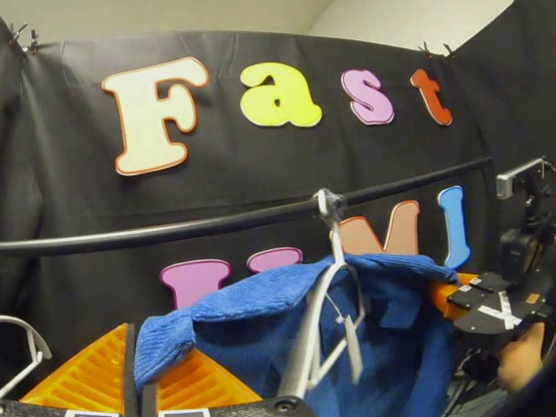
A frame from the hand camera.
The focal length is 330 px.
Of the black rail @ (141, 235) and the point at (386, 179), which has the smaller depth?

The black rail @ (141, 235).

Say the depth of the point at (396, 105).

Around 989 mm.

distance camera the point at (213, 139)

Around 707 mm.

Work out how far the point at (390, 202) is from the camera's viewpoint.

Around 850 mm.

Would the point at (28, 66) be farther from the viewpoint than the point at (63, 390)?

Yes.

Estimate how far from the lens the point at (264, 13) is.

Around 1836 mm.

